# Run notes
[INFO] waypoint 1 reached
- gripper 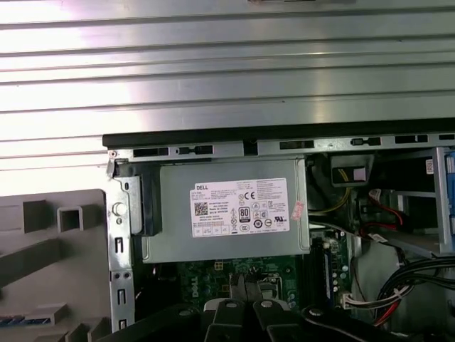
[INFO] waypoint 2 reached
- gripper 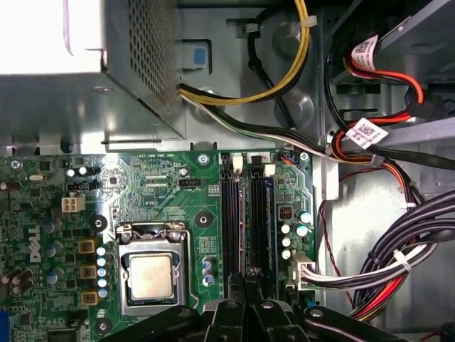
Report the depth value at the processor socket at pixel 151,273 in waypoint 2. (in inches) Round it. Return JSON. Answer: {"estimate_in": 8}
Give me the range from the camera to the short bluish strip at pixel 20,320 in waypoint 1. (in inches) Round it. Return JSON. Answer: {"estimate_in": 14}
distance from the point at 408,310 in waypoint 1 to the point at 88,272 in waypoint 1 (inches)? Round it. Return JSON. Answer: {"estimate_in": 17}
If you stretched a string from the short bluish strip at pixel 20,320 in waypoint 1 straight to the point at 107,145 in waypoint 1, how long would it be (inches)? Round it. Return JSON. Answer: {"estimate_in": 12}
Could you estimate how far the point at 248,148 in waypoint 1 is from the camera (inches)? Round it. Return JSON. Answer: {"estimate_in": 9}
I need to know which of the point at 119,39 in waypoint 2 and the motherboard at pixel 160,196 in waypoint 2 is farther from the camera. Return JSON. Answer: {"estimate": "motherboard at pixel 160,196 in waypoint 2"}
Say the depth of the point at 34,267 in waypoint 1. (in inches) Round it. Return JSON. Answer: {"estimate_in": 13}
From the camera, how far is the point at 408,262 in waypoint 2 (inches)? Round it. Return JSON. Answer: {"estimate_in": 6}
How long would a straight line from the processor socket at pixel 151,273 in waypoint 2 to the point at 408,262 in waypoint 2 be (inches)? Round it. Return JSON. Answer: {"estimate_in": 6}
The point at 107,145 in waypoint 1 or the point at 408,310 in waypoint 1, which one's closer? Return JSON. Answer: {"estimate": "point at 107,145 in waypoint 1"}
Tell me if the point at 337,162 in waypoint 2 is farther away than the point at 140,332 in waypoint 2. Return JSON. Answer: {"estimate": true}
